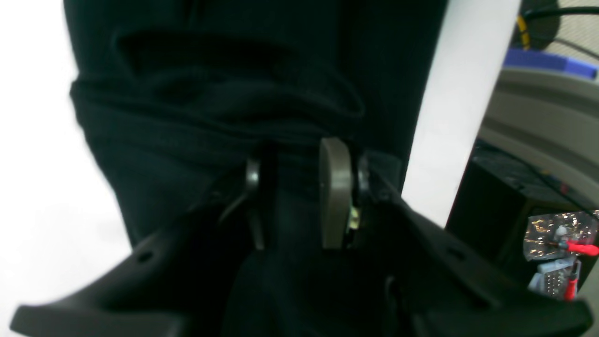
Prompt: Camera distance of the surface at (33, 224) in cm?
Response: Roughly 18.3 cm

Prompt: Which is nearest the camera out of the surface at (32, 53) and the surface at (39, 250)?
Response: The surface at (32, 53)

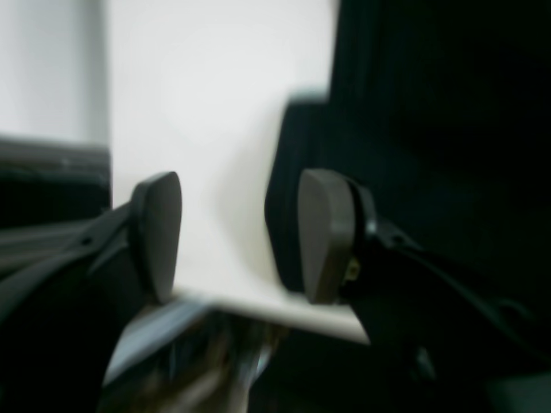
Prompt: Camera distance of the surface at (503, 15) in cm?
Response: Roughly 17.3 cm

Prompt: Which is nearest the camera out of the surface at (417, 119) and the surface at (252, 63)?
Response: The surface at (417, 119)

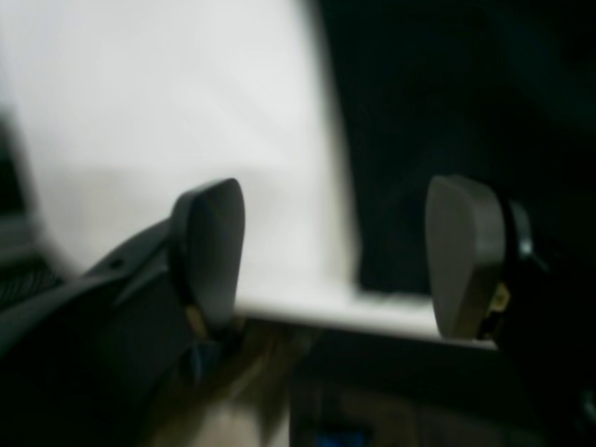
Prompt: Camera distance of the surface at (421, 55) in cm?
Response: Roughly 16.2 cm

Prompt: Which is nearest the camera out of the surface at (315, 371) and the surface at (358, 145)?
Response: The surface at (358, 145)

